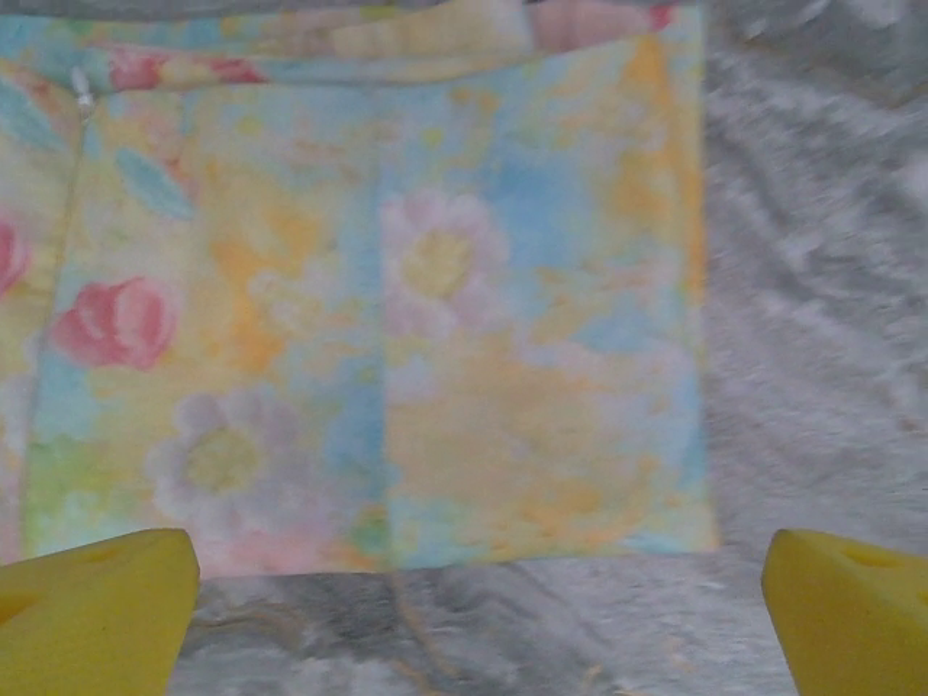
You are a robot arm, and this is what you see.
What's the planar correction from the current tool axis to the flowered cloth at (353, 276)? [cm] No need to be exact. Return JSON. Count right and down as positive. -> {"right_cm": -4, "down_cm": -1}
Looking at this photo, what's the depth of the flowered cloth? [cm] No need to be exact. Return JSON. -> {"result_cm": 18}
